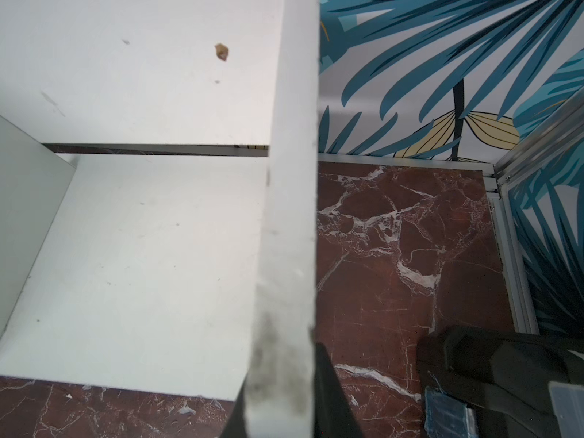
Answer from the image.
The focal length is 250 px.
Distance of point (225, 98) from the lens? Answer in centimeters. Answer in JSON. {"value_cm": 12}
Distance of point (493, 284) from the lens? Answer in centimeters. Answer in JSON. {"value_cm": 38}
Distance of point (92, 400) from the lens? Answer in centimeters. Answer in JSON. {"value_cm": 36}
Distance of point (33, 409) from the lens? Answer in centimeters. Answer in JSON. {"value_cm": 36}
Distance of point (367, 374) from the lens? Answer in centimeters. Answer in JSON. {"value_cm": 35}
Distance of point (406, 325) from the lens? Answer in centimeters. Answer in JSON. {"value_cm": 37}
